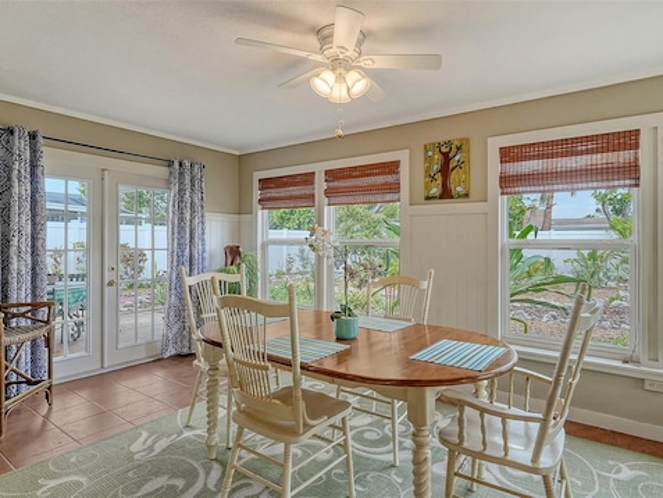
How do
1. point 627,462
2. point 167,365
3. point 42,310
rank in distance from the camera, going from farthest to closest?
point 167,365 → point 42,310 → point 627,462

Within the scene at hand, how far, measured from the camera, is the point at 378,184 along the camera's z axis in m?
3.95

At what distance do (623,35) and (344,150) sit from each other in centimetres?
257

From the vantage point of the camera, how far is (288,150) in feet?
15.7

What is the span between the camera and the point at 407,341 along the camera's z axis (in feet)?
7.05

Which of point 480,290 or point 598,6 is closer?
point 598,6

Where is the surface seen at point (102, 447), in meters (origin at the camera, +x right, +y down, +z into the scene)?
(-1.43, 1.25, 2.68)

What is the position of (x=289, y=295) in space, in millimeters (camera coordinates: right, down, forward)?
(-158, 182, 1603)

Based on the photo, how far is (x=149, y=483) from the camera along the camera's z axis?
2266 millimetres

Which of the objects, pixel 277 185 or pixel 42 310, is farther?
pixel 277 185

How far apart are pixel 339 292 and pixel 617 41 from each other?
10.3 feet

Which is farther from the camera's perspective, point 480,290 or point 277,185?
point 277,185

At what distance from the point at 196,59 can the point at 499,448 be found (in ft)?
8.96

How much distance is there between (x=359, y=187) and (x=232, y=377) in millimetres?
2570

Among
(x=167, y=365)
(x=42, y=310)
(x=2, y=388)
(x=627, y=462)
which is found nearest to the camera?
(x=627, y=462)

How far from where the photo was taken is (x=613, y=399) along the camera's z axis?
2.71 meters

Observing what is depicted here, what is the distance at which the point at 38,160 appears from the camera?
3.61 meters

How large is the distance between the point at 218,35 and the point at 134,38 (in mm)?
502

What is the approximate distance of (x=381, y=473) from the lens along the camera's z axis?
227 cm

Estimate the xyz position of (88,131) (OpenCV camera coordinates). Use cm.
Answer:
(-227, -110, 401)

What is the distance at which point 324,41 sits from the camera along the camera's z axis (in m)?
2.20

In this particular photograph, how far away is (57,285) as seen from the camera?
3873mm

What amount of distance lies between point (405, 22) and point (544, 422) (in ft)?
6.46
